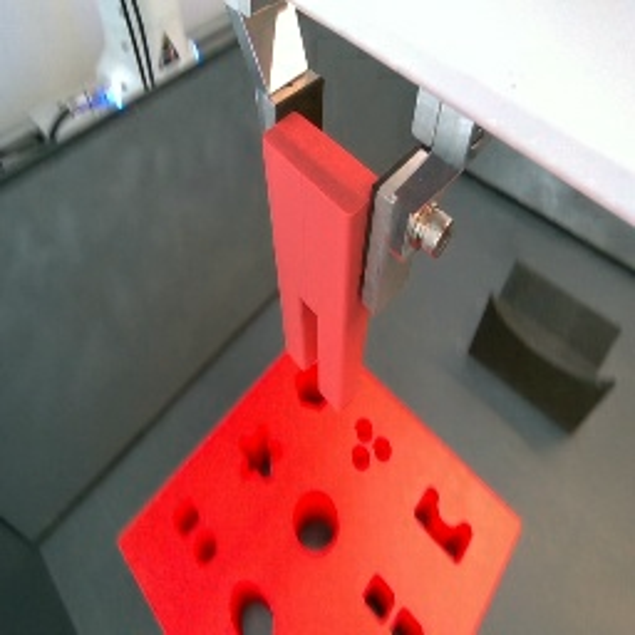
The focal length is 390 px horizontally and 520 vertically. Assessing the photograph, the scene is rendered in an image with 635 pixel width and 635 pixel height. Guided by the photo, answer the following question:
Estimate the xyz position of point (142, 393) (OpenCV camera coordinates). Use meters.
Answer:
(-0.173, 0.056, 0.399)

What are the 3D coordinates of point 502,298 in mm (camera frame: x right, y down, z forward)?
(235, -20, 473)

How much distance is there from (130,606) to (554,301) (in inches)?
19.41

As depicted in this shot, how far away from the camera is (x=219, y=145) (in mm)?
443

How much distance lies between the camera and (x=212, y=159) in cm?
43.7

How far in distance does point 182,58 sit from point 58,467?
0.447 meters

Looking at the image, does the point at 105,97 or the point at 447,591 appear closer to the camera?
the point at 447,591

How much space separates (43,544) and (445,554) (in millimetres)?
353

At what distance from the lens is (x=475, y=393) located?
0.421 m

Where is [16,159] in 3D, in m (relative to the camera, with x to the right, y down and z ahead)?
(-0.499, -0.204, 0.653)

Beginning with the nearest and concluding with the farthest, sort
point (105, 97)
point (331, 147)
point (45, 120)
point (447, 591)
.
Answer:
point (331, 147) → point (447, 591) → point (105, 97) → point (45, 120)

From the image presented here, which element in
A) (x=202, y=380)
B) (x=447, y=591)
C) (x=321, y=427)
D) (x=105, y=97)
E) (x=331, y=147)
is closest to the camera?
(x=331, y=147)

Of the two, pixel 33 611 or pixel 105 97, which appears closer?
pixel 33 611

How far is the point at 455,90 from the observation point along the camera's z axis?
0.072 metres

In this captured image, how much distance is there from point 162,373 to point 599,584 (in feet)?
1.416

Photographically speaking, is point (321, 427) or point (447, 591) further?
point (321, 427)

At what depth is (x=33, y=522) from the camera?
13.65 inches

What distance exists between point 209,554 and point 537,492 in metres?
0.306

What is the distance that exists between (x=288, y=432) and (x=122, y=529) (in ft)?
0.559

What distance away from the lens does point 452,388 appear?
42.5 cm

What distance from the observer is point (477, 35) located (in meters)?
0.068

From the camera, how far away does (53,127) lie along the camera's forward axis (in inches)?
23.18

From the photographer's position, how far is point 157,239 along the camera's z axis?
1.333ft
